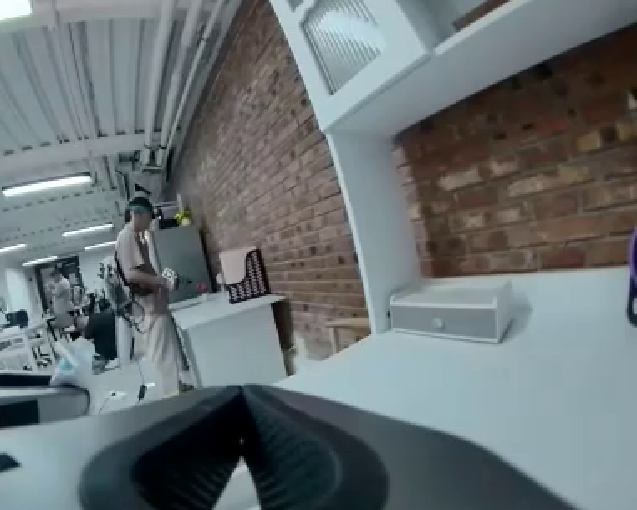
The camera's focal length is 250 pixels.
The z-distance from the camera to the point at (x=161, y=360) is 1.354 m.
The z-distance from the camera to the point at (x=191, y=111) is 2.056 m.
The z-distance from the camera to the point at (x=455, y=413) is 0.306 m.
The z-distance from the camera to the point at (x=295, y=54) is 0.573 m.
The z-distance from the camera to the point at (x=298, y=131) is 1.100 m.
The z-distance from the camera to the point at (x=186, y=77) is 1.565 m.
